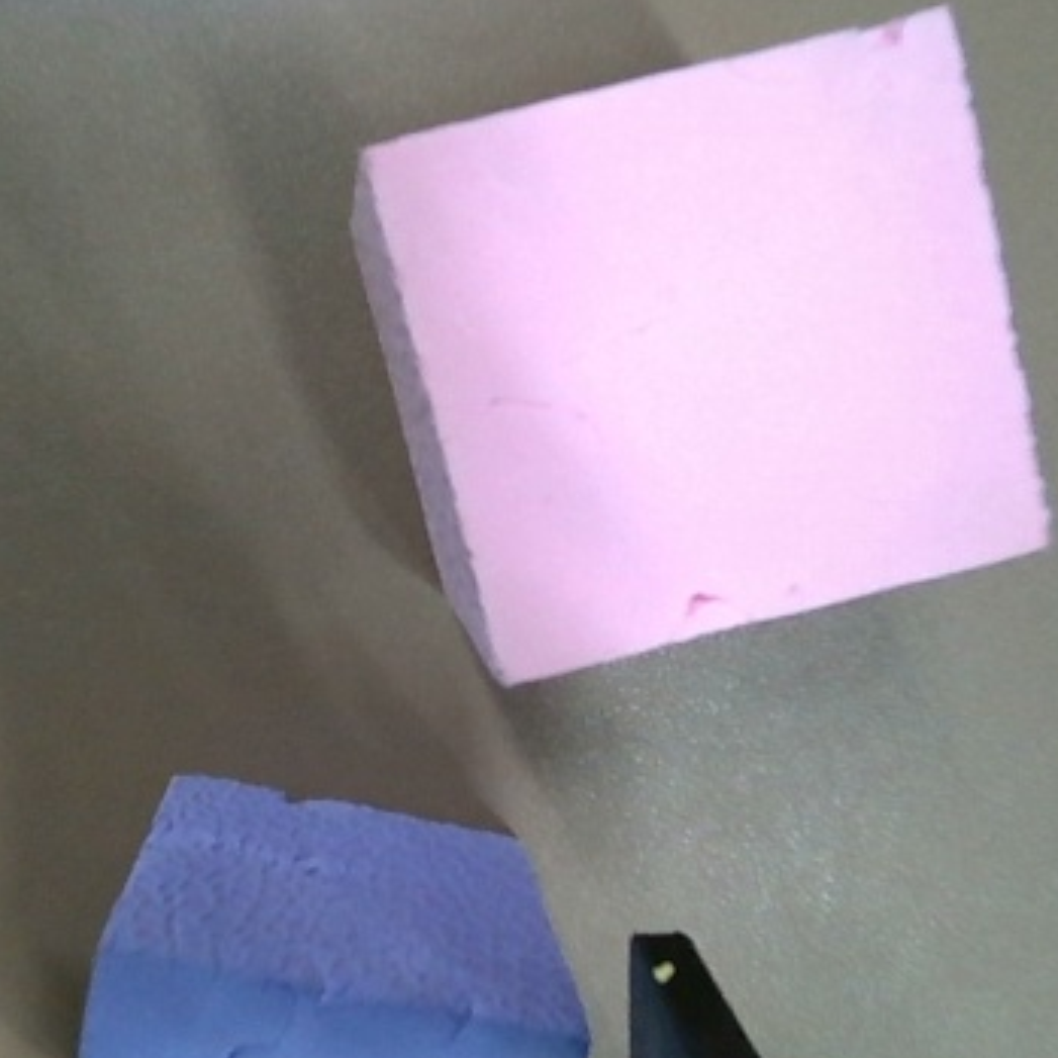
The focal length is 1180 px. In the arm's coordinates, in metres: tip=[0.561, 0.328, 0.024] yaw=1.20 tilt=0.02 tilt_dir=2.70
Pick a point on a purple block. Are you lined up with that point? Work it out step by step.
Purple block: at (328, 1038)
Going straight down, the gripper lands at: (287, 953)
Error right in the image ≈ 0.006 m
Error up in the image ≈ 0.006 m (as if seen from straight overhead; perspective puts the point's pixel below the landing spot)
Image right, in the arm's axes = (cos(yaw), sin(yaw)) = (cos(1.20), sin(1.20)) = (0.362, 0.932)
Image up, in the arm's axes = (-sin(yaw), cos(yaw)) = (-0.932, 0.362)
Move = error right × image right + error up × image up = 0.006 × (0.362, 0.932) + 0.006 × (-0.932, 0.362) = (-0.003, 0.008) m
New position = tip + move = (0.561, 0.328) + (-0.003, 0.008) = (0.558, 0.336) m
Distance to move = √((-0.003)² + 0.008²) = 0.009 m
Lined up (within 0.02 m)? 0.009 < 0.02, so yes
